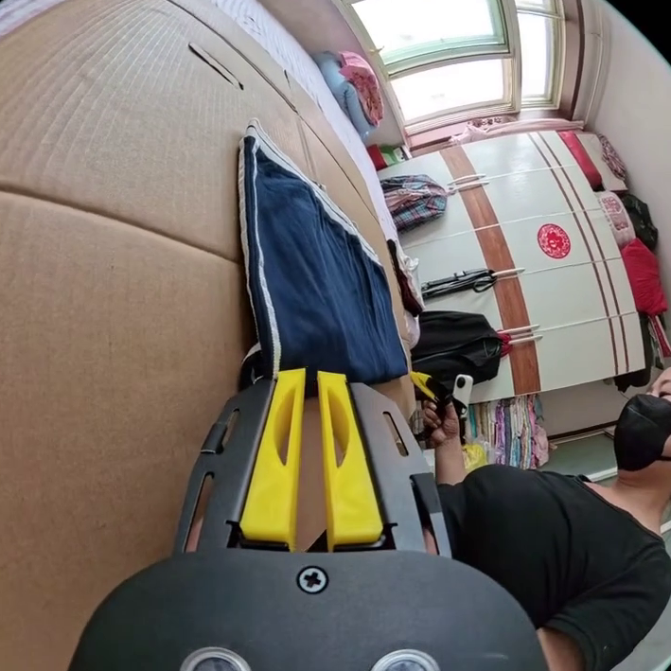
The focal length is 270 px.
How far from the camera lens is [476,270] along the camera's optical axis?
265.4 cm

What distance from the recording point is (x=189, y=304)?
0.585ft

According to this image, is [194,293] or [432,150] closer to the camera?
[194,293]

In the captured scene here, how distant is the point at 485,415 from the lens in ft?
8.575

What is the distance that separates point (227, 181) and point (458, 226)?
10.257 ft

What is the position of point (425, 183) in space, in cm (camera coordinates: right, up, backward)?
(106.5, 178.6, -279.1)

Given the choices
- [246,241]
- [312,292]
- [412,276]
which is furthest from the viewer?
[412,276]

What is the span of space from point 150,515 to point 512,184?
12.327 ft

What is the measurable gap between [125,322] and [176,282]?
0.174ft

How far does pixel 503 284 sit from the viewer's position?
2.529 m

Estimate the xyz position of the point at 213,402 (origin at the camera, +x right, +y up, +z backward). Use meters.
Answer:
(-0.090, -0.048, -0.177)

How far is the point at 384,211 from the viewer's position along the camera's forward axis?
6.213 ft

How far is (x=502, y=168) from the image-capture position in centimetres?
254.5

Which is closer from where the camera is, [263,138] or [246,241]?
[246,241]

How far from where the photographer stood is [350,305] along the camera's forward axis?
0.445 meters

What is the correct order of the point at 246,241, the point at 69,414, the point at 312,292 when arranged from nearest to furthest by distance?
the point at 69,414 < the point at 246,241 < the point at 312,292

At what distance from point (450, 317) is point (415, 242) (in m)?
0.987

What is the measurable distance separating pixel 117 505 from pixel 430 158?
393.9 centimetres

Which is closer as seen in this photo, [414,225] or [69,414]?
[69,414]

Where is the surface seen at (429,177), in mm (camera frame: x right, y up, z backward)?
(1138, 1899, -2829)

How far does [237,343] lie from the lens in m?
0.216

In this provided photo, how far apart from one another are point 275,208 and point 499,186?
341.6 cm

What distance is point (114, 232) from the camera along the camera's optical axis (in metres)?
0.129
